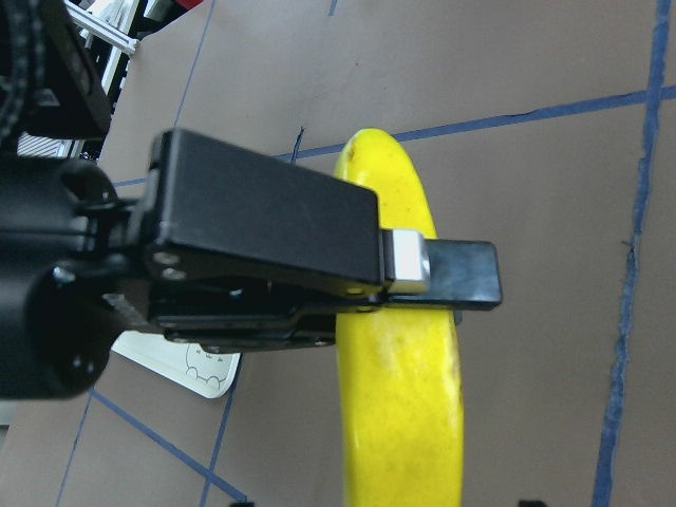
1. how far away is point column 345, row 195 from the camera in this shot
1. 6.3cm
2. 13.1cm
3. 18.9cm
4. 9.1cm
2.
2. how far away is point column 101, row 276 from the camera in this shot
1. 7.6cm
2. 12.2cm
2.
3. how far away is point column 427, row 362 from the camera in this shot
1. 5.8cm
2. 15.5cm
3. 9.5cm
2.
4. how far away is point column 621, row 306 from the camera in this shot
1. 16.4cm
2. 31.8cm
2.
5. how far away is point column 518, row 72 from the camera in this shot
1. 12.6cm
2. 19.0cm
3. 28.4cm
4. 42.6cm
4.
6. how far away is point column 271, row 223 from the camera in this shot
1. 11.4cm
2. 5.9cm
1.
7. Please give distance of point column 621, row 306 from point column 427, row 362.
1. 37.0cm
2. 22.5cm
2.
